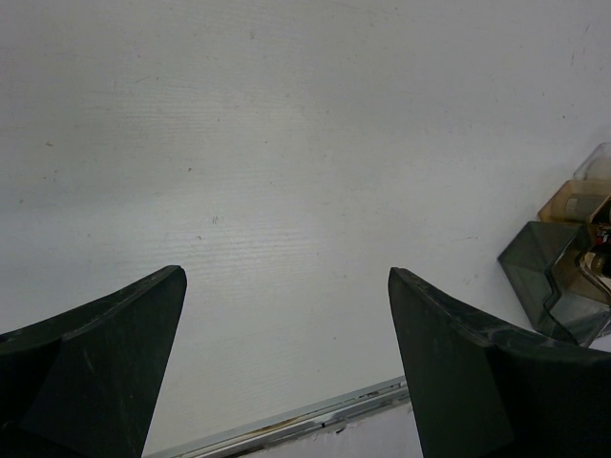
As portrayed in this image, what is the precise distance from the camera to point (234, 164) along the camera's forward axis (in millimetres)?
309

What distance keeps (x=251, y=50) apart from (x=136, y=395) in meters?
0.272

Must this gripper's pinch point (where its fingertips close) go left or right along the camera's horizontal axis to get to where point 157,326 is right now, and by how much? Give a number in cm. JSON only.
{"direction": "left", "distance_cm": 4.1}

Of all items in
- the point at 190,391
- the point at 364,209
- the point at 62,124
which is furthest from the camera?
the point at 364,209

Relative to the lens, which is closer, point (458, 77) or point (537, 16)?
point (458, 77)

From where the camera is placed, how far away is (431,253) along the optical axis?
0.420 meters

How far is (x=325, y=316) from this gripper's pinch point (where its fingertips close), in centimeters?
23.7

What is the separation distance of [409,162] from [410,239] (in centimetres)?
8.1

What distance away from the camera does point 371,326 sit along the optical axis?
403 mm

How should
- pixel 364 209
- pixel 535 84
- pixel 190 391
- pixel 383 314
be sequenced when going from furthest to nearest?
1. pixel 535 84
2. pixel 383 314
3. pixel 364 209
4. pixel 190 391

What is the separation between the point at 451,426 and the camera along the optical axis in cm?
8.9

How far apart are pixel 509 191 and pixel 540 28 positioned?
7.47 inches

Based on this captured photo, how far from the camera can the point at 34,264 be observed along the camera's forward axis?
262 mm

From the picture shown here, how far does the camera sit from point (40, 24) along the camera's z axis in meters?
0.240

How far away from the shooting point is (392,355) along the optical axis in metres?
0.424

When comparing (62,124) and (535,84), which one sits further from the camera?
(535,84)

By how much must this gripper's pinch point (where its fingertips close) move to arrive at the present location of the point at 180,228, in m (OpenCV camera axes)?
(-0.089, -0.020, 0.151)

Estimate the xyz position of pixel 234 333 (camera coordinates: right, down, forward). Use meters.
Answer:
(-0.058, 0.091, 0.337)

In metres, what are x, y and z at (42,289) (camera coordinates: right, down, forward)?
(-0.185, 0.041, 0.267)

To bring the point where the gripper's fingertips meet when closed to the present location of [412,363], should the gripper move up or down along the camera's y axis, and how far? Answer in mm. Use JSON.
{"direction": "down", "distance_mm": 25}

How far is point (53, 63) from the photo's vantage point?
246 mm

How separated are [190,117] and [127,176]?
65 mm

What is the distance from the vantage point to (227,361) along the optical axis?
339mm

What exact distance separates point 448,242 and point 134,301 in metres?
0.390

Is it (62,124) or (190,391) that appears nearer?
(62,124)

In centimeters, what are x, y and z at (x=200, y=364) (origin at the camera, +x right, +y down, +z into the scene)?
(-8.7, 11.6, 32.9)

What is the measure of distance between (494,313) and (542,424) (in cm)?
48.5
